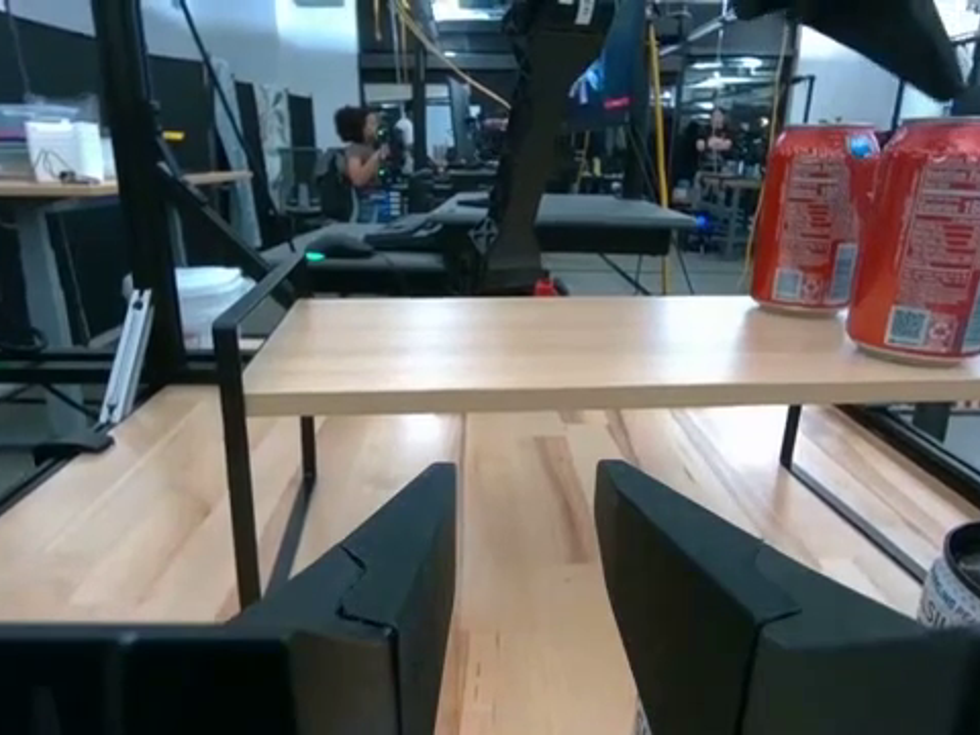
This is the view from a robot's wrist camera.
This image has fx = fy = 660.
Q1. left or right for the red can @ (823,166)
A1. Right for the red can @ (823,166).

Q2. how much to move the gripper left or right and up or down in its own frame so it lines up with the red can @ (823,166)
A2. Right by 18.9 centimetres and up by 3.3 centimetres.

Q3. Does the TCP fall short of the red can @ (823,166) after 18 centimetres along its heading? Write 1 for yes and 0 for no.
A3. 1

